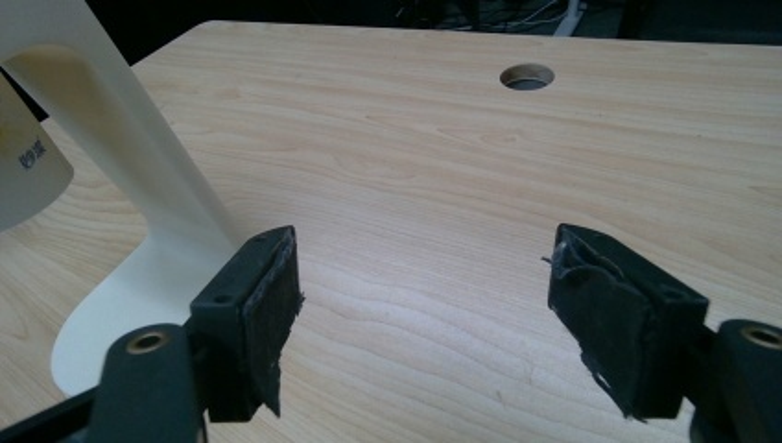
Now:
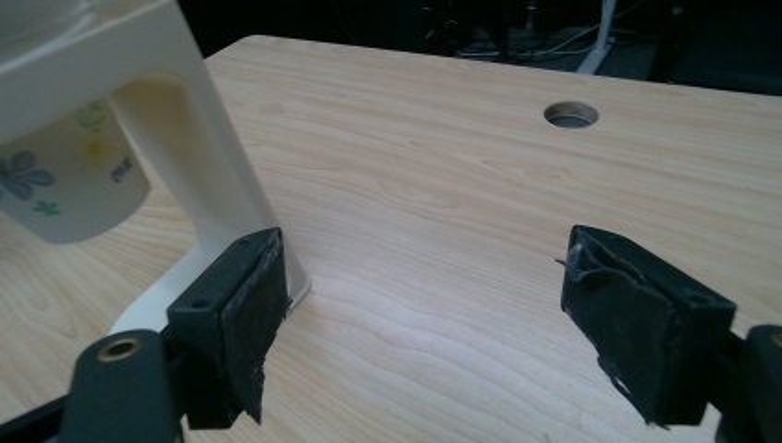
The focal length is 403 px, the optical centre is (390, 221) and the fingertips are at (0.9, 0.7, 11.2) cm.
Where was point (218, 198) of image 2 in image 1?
[156, 184]
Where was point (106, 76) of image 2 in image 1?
out of view
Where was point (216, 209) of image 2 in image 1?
[159, 197]
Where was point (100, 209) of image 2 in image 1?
[11, 198]
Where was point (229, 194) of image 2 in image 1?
[162, 177]
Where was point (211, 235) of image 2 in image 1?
[163, 225]
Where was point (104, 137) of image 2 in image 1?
[5, 120]
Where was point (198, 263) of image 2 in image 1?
[149, 254]
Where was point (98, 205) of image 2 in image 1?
[9, 194]
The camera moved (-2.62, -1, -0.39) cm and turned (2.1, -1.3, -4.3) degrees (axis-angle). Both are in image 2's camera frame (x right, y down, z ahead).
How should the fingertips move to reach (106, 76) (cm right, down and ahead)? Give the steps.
Match in image 1: out of view, so can't triangulate
Depth ~ 14.0 cm
Right of the camera = (x - centre x) * depth / focal length = (106 - 390) * 14.0 / 403 = -9.9 cm
Down from the camera = (y - centre y) * depth / focal length = (76 - 221) * 14.0 / 403 = -5.0 cm
From the fingertips = (right, down, depth) - fingertips = (-9.9, -5.0, 14.0) - (0.9, 0.7, 11.2) = (-10.8, -5.7, 2.8) cm
Would closing now pinch that exact spot? no
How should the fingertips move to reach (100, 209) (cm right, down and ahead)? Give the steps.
Match in image 1: (11, 198)
Lens distortion: small
Without the rotation = (11, 198) rotated by (-2.1, 1.3, 4.3) degrees = (31, 186)
Shift in x = 31 - 100 = -69 px
Pixels from centre = 31 - 390 = -359 px
Depth = (focal length * move right - pixels from centre * move ahead) / shift = (403 * (-2.62) - (-359) * (-0.39)) / (-69) = (-1055.86 - 140.01) / (-69) = -1195.87 / (-69) = 17.3 cm
Right of the camera ~ -12.6 cm
Down from the camera ~ -0.5 cm
From the fingertips = (right, down, depth) - fingertips = (-12.6, -0.5, 17.3) - (0.9, 0.7, 11.2) = (-13.5, -1.2, 6.1) cm
Would closing now pinch that exact spot? no
